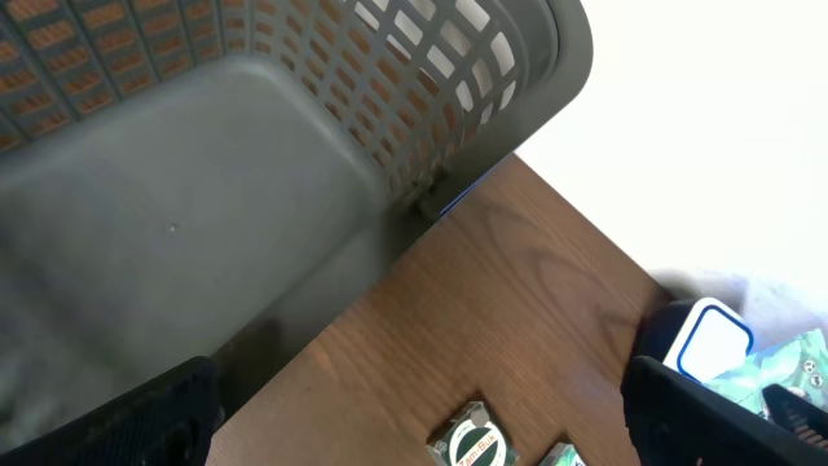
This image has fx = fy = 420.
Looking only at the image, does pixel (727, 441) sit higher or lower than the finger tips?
lower
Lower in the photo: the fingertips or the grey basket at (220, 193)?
the fingertips
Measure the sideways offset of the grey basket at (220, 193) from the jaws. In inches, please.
6.8 inches left
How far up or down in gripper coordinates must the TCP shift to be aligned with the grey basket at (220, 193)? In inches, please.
2.3 inches down
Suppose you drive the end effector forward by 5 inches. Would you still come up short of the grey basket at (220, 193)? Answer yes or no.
yes
